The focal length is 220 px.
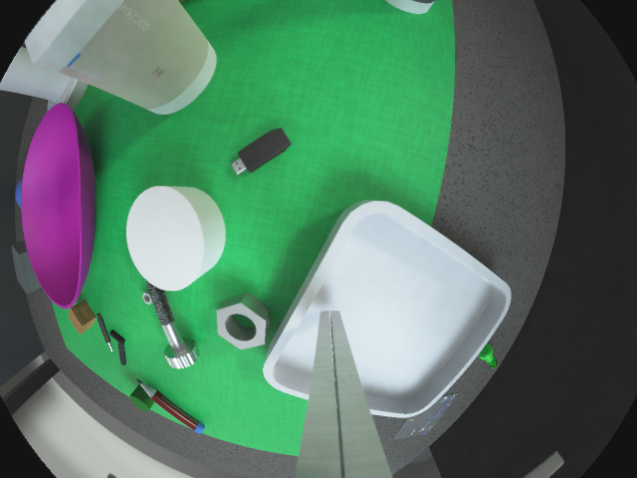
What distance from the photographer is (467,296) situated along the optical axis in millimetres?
140

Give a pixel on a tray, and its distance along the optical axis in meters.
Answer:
(391, 310), 0.139 meters

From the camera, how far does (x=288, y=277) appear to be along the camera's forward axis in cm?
13.6

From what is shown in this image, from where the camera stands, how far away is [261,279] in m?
0.14

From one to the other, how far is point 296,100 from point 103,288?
0.24 m

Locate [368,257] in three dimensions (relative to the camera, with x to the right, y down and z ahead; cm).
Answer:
(3.1, 1.1, 13.2)

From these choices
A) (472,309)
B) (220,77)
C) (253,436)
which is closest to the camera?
(220,77)

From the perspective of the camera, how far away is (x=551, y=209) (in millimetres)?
132

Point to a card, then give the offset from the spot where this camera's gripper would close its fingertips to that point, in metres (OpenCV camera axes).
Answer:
[425,418], offset (0.117, 0.160, 0.043)

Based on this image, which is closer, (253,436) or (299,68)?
(299,68)

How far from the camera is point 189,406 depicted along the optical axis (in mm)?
164

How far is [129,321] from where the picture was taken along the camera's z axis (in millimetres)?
143

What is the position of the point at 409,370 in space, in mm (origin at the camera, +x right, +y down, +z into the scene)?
(77, 111, 152)

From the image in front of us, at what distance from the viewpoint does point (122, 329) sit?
0.476 feet

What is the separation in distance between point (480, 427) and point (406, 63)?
23.13 inches

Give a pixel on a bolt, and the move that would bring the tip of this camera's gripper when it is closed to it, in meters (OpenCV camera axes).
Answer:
(179, 349), offset (-0.110, 0.034, -0.004)

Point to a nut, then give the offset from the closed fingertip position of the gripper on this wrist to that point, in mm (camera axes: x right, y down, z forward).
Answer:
[240, 331], offset (-60, 15, 5)

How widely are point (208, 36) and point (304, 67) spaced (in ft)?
0.28

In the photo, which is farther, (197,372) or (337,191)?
(197,372)

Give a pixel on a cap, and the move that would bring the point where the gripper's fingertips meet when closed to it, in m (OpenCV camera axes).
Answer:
(174,235), offset (-0.083, -0.049, -0.031)

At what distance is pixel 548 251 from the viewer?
5.51 inches

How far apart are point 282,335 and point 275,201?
79 mm

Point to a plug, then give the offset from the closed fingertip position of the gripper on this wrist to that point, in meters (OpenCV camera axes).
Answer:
[262, 150], offset (-0.039, -0.097, -0.015)
